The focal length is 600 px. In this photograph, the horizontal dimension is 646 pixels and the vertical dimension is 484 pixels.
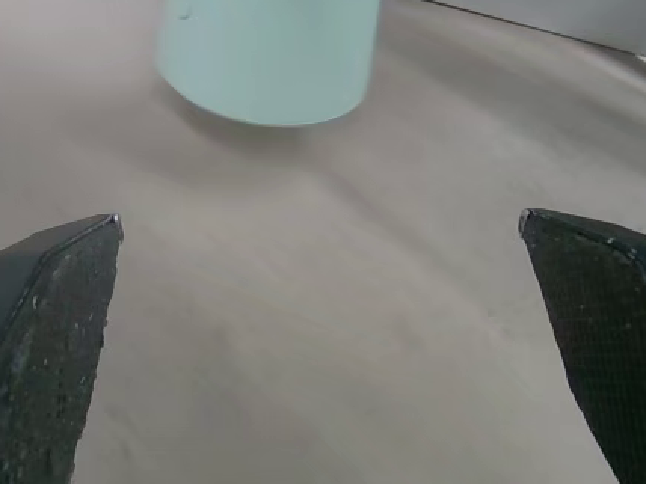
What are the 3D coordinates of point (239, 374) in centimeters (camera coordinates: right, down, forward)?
(-2.2, 3.5, 15.8)

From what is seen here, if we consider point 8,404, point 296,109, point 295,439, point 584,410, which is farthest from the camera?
point 296,109

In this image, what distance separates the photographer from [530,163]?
0.870 feet

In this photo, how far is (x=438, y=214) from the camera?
0.226m

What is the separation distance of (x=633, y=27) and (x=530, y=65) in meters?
0.087

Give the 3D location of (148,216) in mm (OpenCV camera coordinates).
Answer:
(-56, -8, 188)

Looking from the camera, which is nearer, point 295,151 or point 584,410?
point 584,410

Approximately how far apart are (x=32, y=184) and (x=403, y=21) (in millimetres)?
229

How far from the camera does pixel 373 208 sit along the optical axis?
0.718 ft

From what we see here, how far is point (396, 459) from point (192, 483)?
0.165 ft

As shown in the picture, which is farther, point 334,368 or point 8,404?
point 334,368

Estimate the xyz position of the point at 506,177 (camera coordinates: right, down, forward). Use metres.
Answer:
(0.078, -0.028, 0.253)

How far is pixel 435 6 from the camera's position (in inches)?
14.02

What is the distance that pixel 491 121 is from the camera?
28.2 centimetres

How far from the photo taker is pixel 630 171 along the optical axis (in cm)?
28.1

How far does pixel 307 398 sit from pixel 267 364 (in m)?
0.014

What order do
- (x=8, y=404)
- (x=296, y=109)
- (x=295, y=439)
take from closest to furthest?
1. (x=8, y=404)
2. (x=295, y=439)
3. (x=296, y=109)

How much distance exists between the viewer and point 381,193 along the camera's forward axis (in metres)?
0.226

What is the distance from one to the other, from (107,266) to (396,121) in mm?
187

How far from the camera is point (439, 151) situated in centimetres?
25.4

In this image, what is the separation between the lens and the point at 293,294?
0.183 metres
